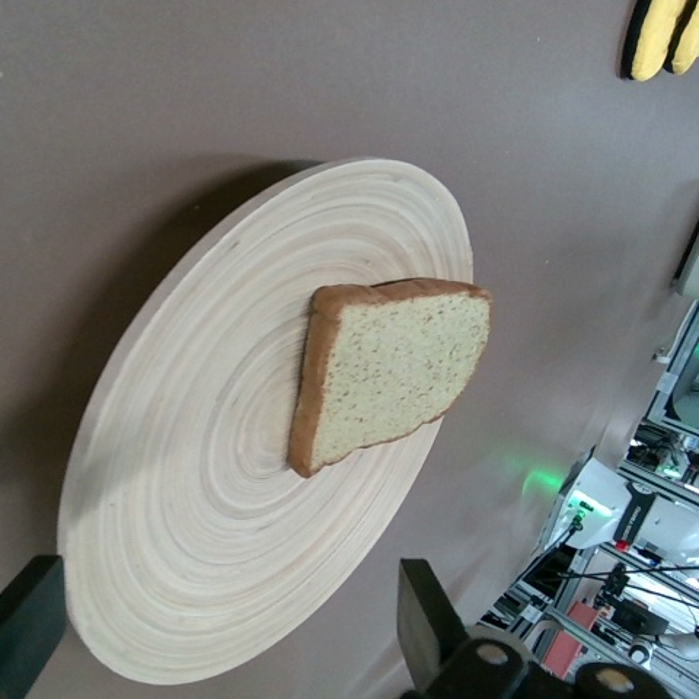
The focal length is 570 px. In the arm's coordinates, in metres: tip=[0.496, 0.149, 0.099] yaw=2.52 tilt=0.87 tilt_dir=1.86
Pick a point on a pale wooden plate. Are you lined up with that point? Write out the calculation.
Pale wooden plate: pixel (192, 524)
Where the gripper would land, going straight down: (108, 451)
Offset right in the picture ~ 0.042 m
Offset up in the picture ~ -0.090 m
Picture right, in the arm's axes = (cos(yaw), sin(yaw)) = (cos(2.52), sin(2.52)) = (-0.813, 0.582)
Picture up, in the arm's axes = (-sin(yaw), cos(yaw)) = (-0.582, -0.813)
Move = offset right * picture right + offset up * picture up = 0.042 * (-0.813, 0.582) + (-0.090) * (-0.582, -0.813) = (0.018, 0.098) m
Target = tip + move = (0.496, 0.149) + (0.018, 0.098) = (0.514, 0.247) m
Length of the move = sqrt(0.018**2 + 0.098**2) = 0.100 m
Lined up (within 0.02 m)? 0.100 >= 0.02, so no
